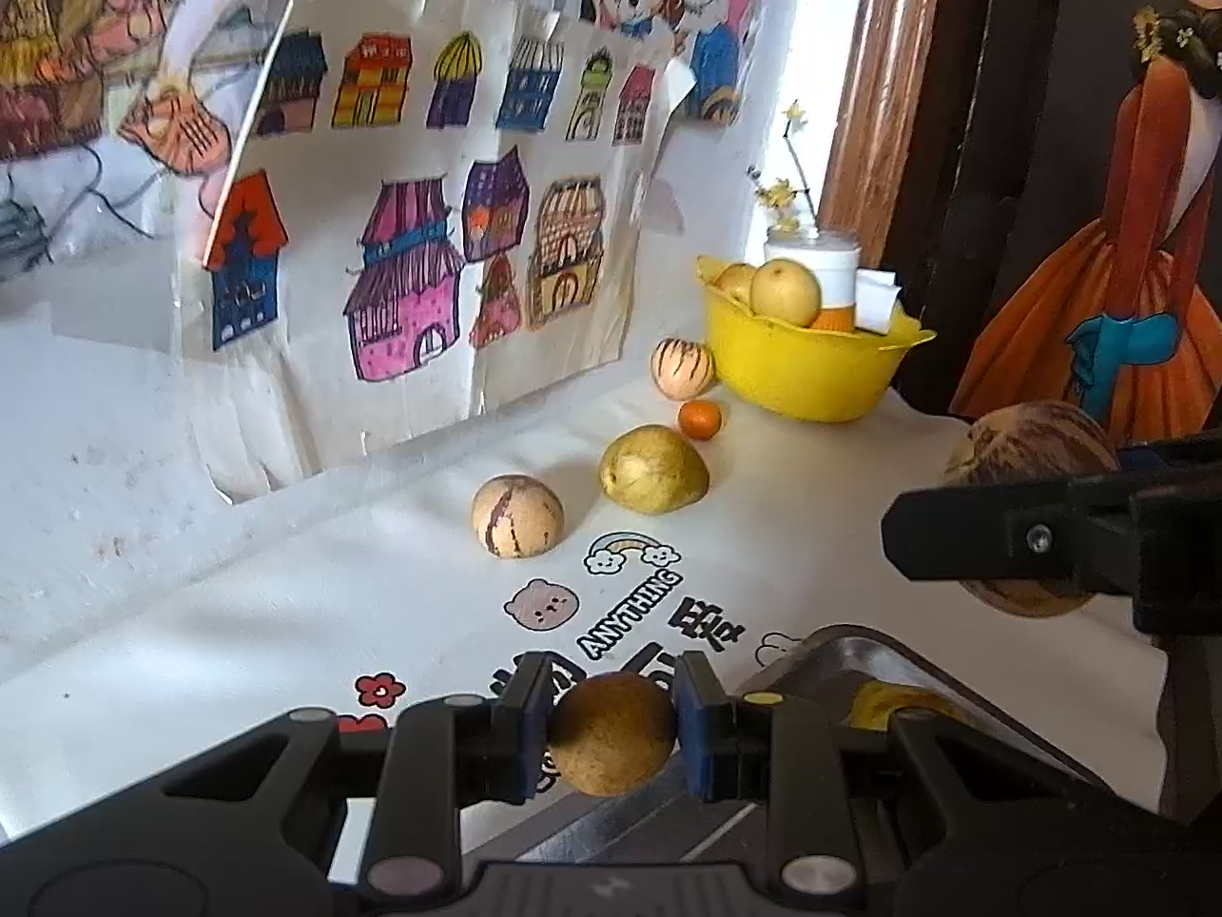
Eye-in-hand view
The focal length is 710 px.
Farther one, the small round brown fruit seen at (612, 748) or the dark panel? the dark panel
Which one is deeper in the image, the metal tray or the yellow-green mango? the yellow-green mango
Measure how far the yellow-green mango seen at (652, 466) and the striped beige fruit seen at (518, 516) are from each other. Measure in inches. around 3.5 in
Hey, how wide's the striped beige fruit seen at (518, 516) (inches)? around 2.0 in
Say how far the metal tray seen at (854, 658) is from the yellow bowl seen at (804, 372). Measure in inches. around 10.5 in
